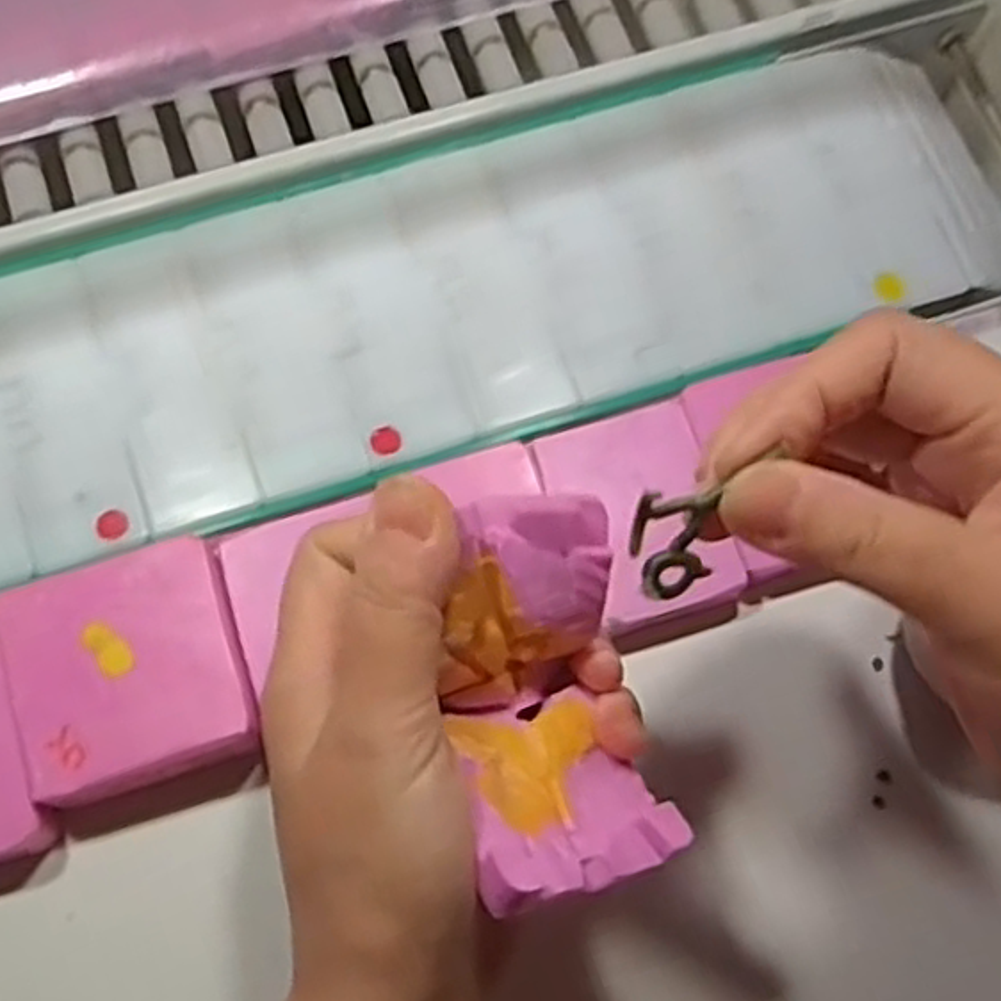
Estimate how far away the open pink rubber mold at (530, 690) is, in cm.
25.8
